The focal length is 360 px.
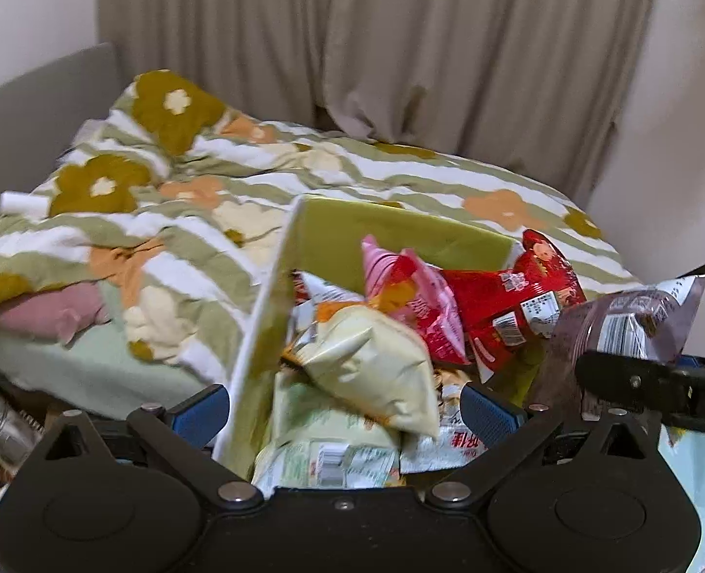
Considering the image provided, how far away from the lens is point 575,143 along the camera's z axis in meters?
1.29

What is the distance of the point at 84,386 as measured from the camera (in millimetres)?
559

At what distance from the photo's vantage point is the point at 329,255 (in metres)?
0.39

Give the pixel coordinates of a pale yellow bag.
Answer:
(375, 363)

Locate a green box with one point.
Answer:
[402,234]

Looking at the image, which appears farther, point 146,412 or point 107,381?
point 107,381

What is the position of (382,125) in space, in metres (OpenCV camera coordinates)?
(0.115, -0.610, 1.278)

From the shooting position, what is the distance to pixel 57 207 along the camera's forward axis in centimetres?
63.4

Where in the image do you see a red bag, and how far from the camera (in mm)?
(521, 297), 265 mm

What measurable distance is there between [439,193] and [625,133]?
966mm

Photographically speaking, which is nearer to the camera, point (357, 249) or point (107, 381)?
point (357, 249)

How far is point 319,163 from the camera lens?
102.1cm

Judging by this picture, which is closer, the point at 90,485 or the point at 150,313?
the point at 90,485

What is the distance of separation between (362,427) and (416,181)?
0.96 meters

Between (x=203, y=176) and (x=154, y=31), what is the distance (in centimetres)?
77.1

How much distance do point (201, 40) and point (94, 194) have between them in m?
0.80

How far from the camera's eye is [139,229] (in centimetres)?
66.8

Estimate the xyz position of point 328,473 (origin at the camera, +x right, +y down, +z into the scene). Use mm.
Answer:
(-16, 127, 224)

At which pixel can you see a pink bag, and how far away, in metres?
(414, 302), 0.280 metres

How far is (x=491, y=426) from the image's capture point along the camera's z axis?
109 millimetres

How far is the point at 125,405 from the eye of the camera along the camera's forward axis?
569mm
